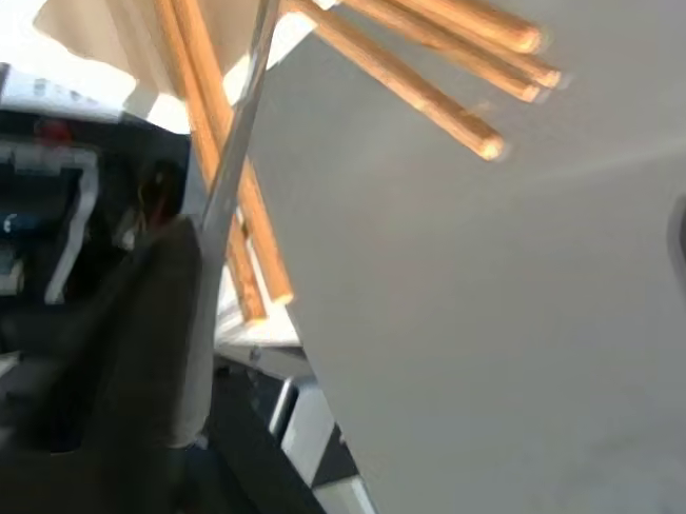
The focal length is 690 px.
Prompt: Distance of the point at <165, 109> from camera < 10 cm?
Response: No.

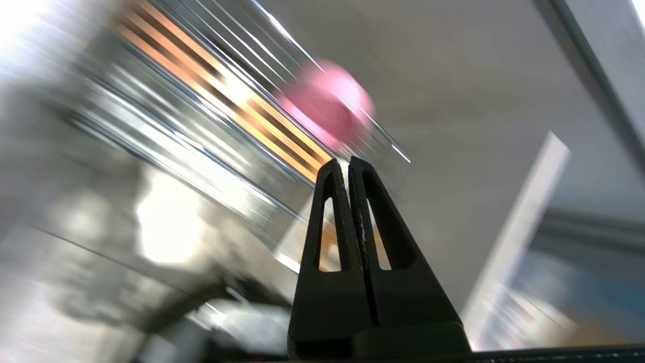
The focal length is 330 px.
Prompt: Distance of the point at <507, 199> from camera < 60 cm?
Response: Yes.

